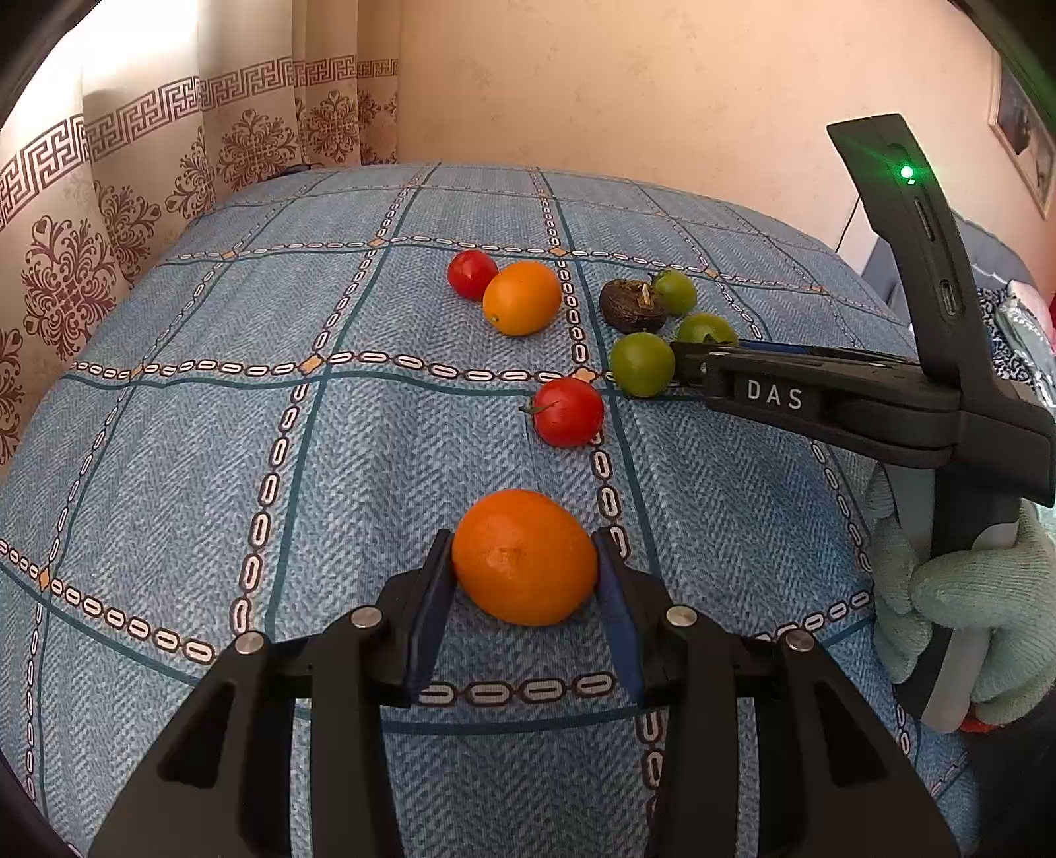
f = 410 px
(1) Which way must the blue checked cloth located at (262, 439) move to reach the orange located at (522, 558), left or right?
Solution: right
(2) Please say whether the orange located at (522, 558) is narrow enough for gripper fingers that open to 4in.
Solution: yep
